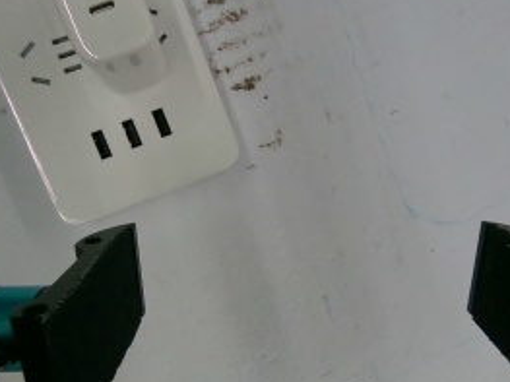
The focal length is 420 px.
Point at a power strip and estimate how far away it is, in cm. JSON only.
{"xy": [159, 119], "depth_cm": 18.7}
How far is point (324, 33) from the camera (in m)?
0.228
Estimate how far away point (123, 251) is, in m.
0.092
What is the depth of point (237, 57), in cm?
22.0
